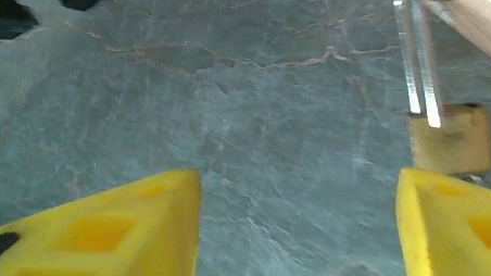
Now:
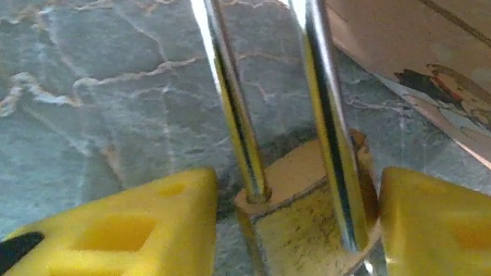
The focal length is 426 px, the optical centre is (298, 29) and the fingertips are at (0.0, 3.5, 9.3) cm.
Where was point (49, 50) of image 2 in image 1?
[341, 37]
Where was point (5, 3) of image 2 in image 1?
[327, 17]
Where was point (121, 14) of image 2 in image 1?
[371, 23]
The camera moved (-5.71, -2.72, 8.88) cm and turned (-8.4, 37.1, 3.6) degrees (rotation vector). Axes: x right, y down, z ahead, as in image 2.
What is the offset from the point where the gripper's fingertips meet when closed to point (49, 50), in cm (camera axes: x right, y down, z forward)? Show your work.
Same point in image 1: (341, 37)
Lens distortion: small
Corrected for the turn = (341, 37) rotated by (8.4, -37.1, -3.6) degrees = (35, -25)
Parallax in y = -25 - 50 = -75 px
Pixels from centre = -25 - 29 = -54 px
Depth = (focal length × move down - pixels from centre × move ahead) / parallax = (426 × (-2.72) - (-54) × 8.88) / (-75) = (-1158.72 - (-479.52)) / (-75) = -679.2 / (-75) = 9.1 cm
Right of the camera = (x - centre x) × depth / focal length = (49 - 298) × 9.1 / 426 = -5.3 cm
Down from the camera = (y - centre y) × depth / focal length = (50 - 29) × 9.1 / 426 = 0.4 cm
From the fingertips = (right, down, depth) - fingertips = (-5.3, 0.4, 9.1) - (0.0, 3.5, 9.3) = (-5.3, -3.1, -0.2) cm
Between the fingers? no
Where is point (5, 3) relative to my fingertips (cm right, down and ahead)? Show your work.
Same point in image 1: (327, 17)
Lens distortion: small
Corrected for the turn = (327, 17) rotated by (8.4, -37.1, -3.6) degrees = (13, -49)
Parallax in y = -49 - 3 = -52 px
Pixels from centre = -49 - 29 = -78 px
Depth = (focal length × move down - pixels from centre × move ahead) / parallax = (426 × (-2.72) - (-78) × 8.88) / (-52) = (-1158.72 - (-692.64)) / (-52) = -466.08 / (-52) = 9.0 cm
Right of the camera = (x - centre x) × depth / focal length = (5 - 298) × 9.0 / 426 = -6.2 cm
Down from the camera = (y - centre y) × depth / focal length = (3 - 29) × 9.0 / 426 = -0.5 cm
From the fingertips = (right, down, depth) - fingertips = (-6.2, -0.5, 9.0) - (0.0, 3.5, 9.3) = (-6.2, -4.0, -0.3) cm
Between the fingers? no
